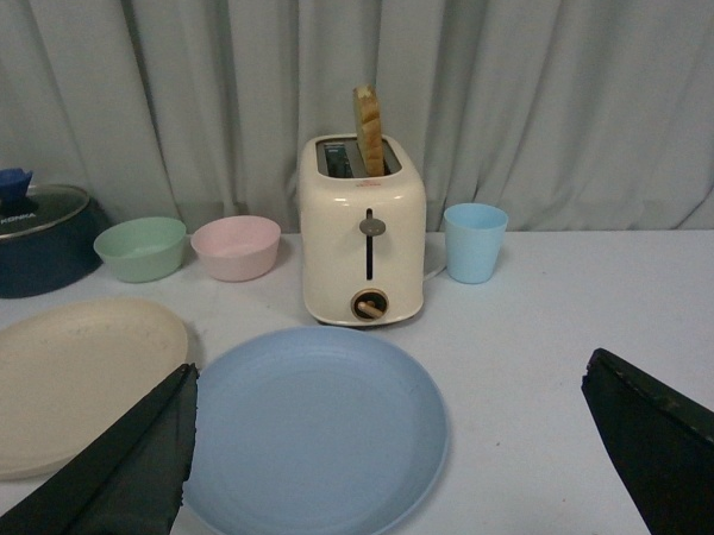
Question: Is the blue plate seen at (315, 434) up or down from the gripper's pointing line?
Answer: down

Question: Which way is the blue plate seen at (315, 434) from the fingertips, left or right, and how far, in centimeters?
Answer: left: 2.3 cm

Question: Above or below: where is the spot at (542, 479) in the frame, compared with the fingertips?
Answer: below

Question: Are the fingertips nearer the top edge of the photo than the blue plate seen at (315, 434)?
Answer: yes

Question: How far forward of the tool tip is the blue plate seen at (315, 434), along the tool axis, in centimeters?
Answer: 19.3 cm

